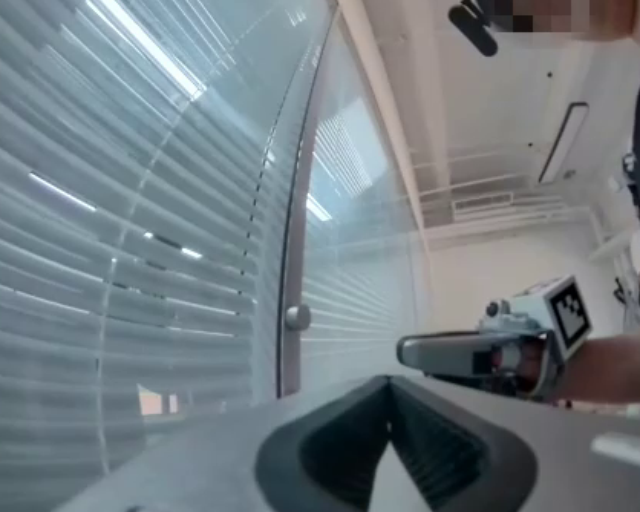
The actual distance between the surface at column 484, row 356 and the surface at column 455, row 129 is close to 3.01 metres.
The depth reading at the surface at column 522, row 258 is 2.59 metres.
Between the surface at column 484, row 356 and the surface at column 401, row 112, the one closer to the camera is the surface at column 484, row 356.
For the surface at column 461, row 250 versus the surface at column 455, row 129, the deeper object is the surface at column 461, row 250.
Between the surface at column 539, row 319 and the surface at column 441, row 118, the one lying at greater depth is the surface at column 441, row 118.
